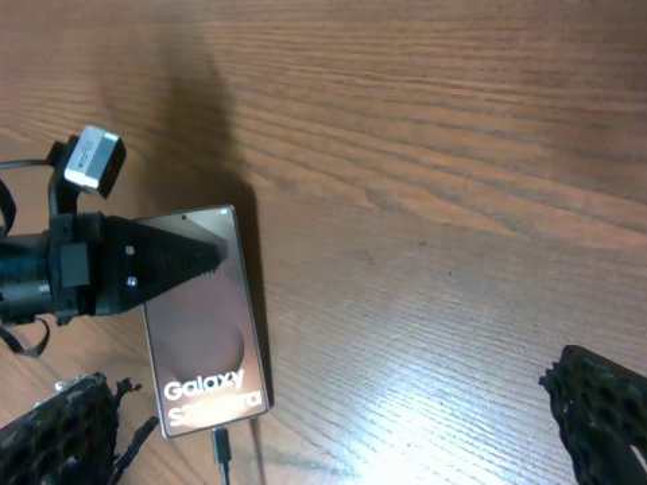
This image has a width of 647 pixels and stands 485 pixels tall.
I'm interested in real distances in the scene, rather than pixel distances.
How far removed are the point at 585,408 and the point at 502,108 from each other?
0.224m

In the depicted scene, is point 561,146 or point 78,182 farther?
point 78,182

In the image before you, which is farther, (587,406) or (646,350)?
(646,350)

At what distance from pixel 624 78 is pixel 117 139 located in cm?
31.7

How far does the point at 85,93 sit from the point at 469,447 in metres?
0.511

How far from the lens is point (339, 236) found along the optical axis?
31.7cm

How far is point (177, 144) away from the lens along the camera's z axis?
406 mm

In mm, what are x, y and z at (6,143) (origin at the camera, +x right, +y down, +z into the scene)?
(-420, -131, 566)

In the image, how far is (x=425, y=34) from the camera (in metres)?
0.296

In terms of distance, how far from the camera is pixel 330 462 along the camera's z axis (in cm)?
30.7

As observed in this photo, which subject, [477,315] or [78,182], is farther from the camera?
[78,182]

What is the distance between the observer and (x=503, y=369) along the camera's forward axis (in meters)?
0.258

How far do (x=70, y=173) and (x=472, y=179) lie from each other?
26.3 cm

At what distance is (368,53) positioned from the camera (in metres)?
0.316

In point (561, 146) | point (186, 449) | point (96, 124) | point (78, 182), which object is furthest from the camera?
point (96, 124)

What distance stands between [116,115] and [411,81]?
1.050ft

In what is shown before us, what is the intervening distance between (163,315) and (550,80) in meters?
0.300

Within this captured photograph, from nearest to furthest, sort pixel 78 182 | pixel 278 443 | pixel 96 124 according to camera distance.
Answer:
pixel 78 182 < pixel 278 443 < pixel 96 124

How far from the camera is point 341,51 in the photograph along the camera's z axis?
32.6cm

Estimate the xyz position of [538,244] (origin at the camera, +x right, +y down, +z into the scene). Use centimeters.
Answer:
(12.4, 0.1, 25.3)

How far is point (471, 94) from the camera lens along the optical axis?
278 mm

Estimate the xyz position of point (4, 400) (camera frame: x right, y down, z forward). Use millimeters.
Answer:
(-393, 195, 529)

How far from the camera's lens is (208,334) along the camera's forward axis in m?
0.327
